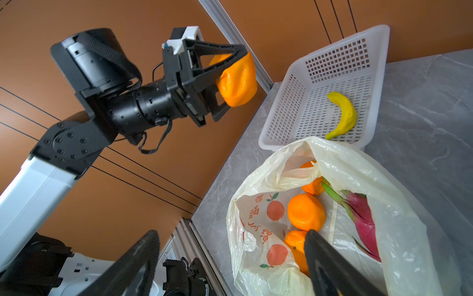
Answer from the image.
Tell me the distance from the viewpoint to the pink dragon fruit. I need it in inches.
11.2

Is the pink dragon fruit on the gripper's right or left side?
right

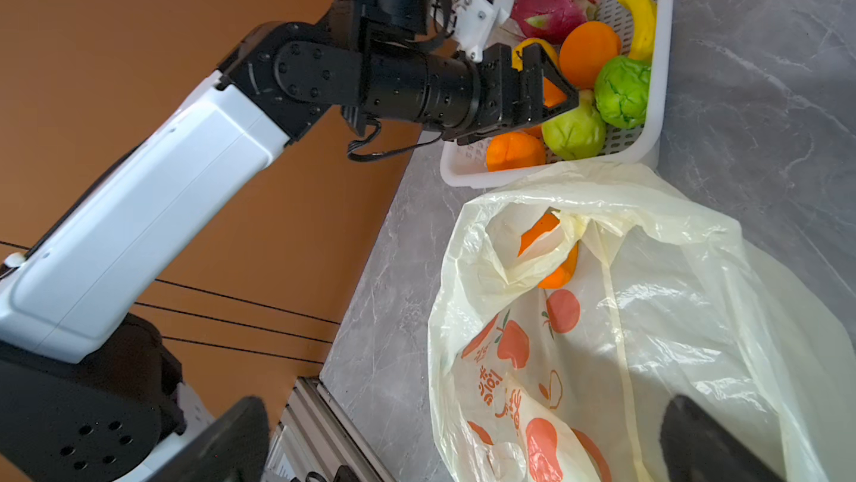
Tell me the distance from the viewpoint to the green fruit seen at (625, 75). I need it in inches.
16.4

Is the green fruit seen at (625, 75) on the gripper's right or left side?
right

